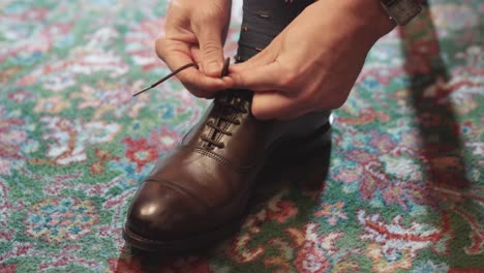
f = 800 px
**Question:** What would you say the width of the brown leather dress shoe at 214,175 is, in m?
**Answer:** 0.11

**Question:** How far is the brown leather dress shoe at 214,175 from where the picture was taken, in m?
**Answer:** 0.87

